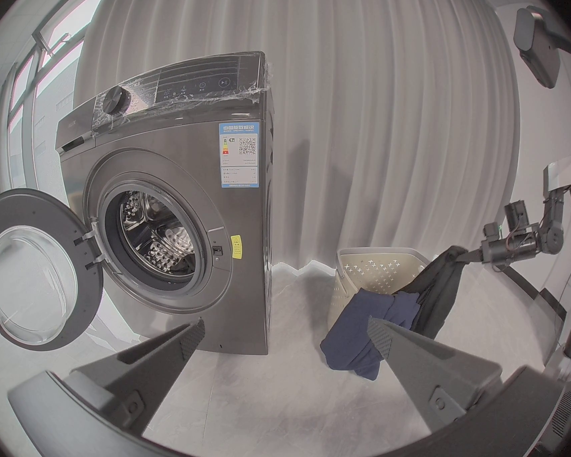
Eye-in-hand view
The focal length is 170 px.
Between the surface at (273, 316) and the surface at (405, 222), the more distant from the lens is the surface at (405, 222).
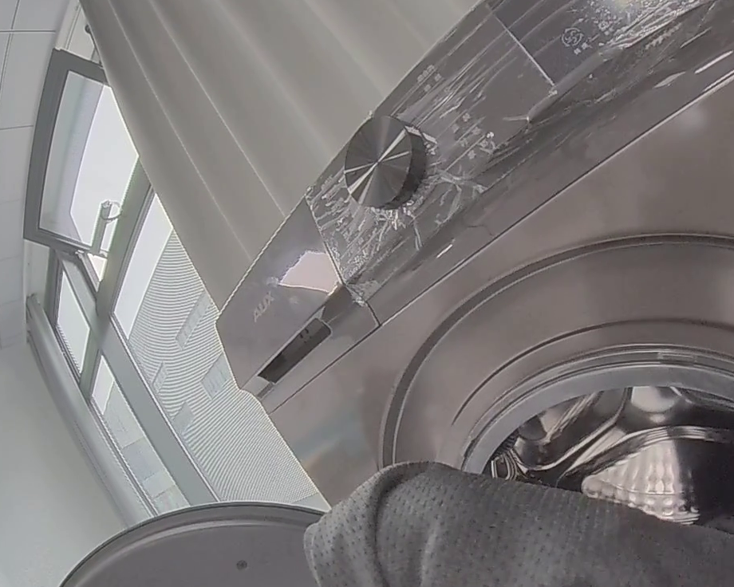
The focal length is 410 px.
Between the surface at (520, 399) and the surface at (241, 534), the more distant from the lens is the surface at (241, 534).
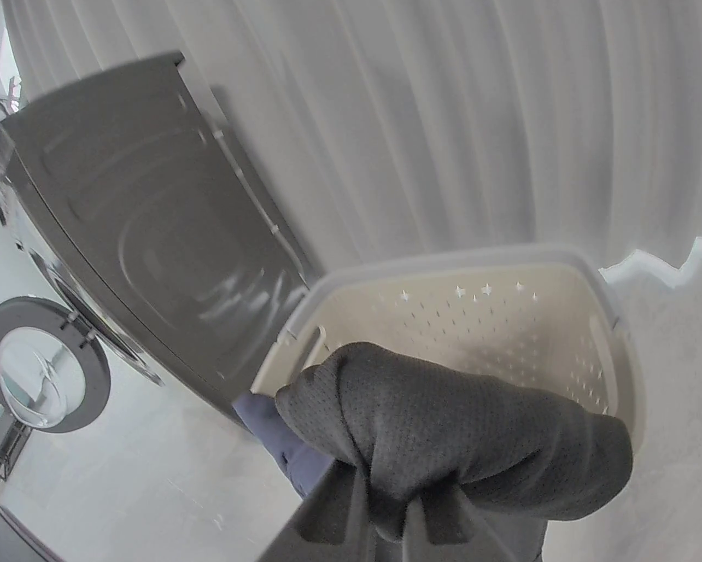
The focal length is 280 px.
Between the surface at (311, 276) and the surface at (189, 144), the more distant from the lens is the surface at (311, 276).
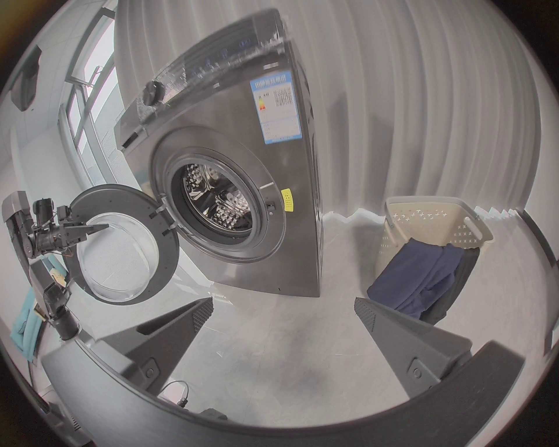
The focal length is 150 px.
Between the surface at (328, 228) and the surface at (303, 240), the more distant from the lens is the surface at (328, 228).
